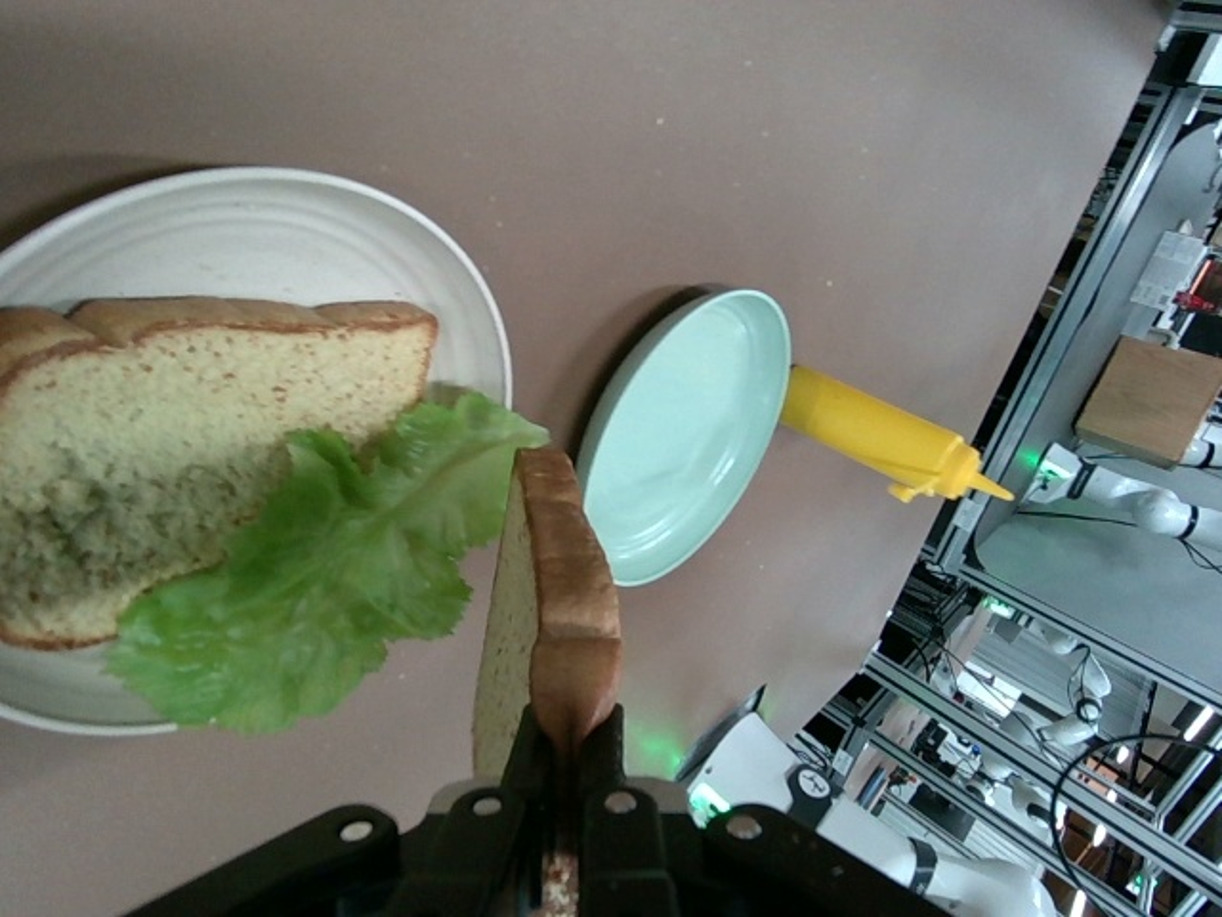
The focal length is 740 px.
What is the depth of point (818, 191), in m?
0.495
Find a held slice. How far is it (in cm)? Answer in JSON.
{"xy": [554, 612], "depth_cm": 15.0}
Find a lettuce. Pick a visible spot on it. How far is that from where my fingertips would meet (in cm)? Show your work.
Where the fingertips would meet: pixel (571, 746), depth ≈ 16.4 cm
Lettuce: pixel (325, 572), depth ≈ 26.7 cm
Forward = object depth − fingertip depth = 26.7 − 16.4 = 10.3 cm
Right of the fingertips ≈ -9.5 cm
Down from the fingertips ≈ -2.4 cm
Total distance = √(forward² + right² + down²) = √(10.3² + (-9.5)² + (-2.4)²) = 14.2 cm
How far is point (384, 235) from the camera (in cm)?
25.4
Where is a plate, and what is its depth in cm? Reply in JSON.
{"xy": [289, 213], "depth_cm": 22.9}
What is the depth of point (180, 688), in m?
0.246
